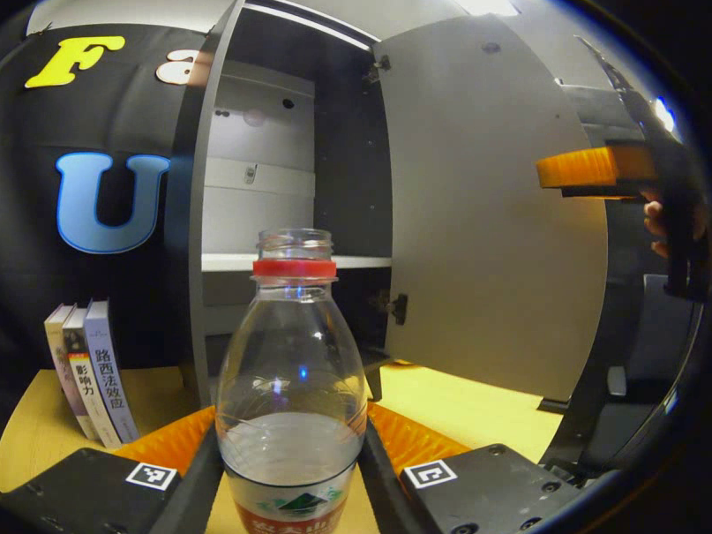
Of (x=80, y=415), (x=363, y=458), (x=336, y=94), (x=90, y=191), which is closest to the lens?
(x=363, y=458)

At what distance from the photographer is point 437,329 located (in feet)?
1.523

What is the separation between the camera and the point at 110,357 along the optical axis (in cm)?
25.6

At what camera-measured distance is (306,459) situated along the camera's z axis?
0.083 m

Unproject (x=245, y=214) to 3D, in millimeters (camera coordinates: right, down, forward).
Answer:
(-247, -137, 596)

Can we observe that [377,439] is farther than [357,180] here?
No

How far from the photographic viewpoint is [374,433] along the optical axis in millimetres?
106

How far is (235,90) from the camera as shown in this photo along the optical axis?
0.543 metres

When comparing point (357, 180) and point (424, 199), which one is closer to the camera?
point (424, 199)

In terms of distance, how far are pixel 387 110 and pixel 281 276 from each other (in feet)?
1.866

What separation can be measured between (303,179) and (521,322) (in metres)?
0.612

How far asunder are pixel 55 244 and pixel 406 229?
799 mm

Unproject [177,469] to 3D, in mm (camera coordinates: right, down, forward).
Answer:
(-57, 84, 61)

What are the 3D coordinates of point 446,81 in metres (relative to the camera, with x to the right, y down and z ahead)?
(0.195, -0.379, 0.397)

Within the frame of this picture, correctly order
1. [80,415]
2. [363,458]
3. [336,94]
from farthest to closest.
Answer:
[336,94] → [80,415] → [363,458]

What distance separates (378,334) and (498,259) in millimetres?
294

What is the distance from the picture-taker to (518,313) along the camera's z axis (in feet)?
1.190

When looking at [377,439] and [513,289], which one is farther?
[513,289]

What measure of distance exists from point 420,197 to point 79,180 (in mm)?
786

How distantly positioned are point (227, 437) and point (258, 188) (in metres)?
0.625

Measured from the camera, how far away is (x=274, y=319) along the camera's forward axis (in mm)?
95

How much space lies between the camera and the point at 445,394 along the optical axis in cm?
59.2

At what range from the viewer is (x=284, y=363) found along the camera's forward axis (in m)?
0.091
